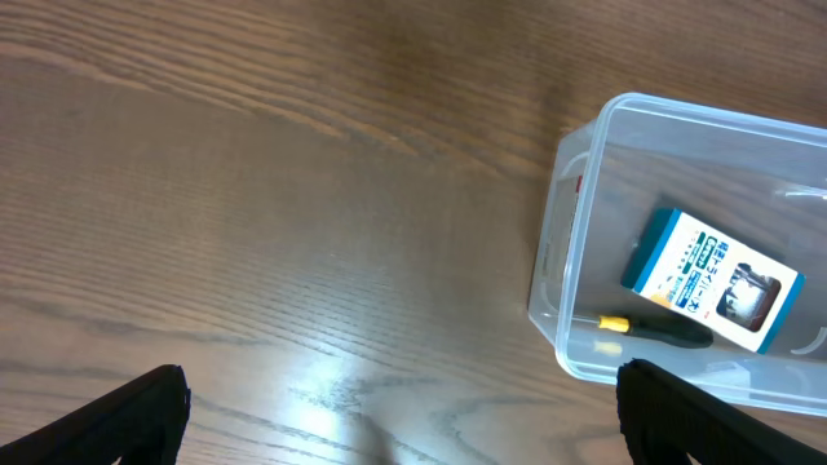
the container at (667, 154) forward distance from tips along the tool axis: 288 mm.
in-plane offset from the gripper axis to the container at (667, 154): Right 220 mm / down 27 mm.
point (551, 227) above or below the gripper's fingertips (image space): Above.
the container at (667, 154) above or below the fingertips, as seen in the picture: Above.
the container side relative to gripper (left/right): Right.
